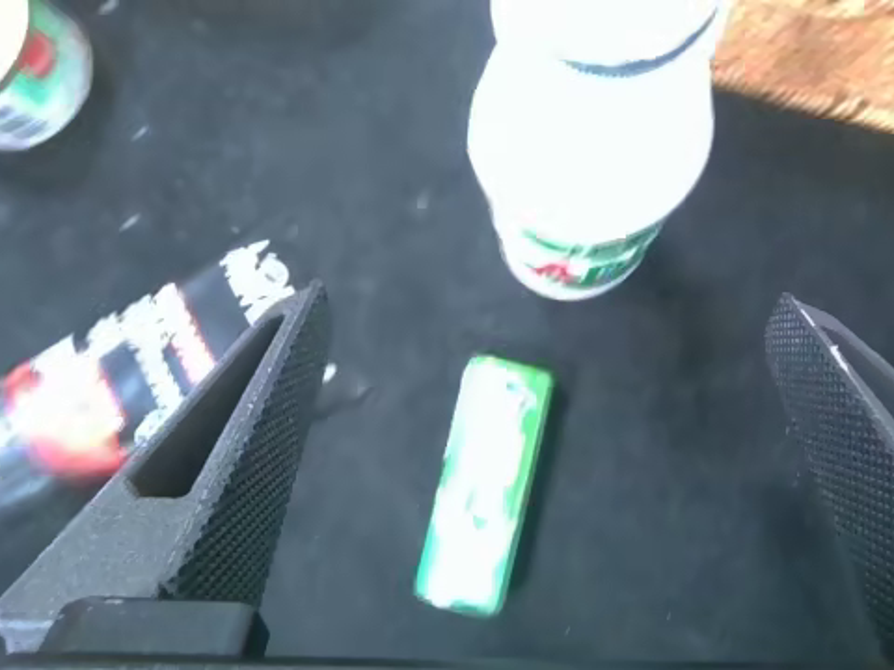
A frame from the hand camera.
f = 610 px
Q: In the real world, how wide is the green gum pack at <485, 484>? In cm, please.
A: 3.1 centimeters
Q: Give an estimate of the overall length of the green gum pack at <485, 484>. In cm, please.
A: 8.6 centimeters
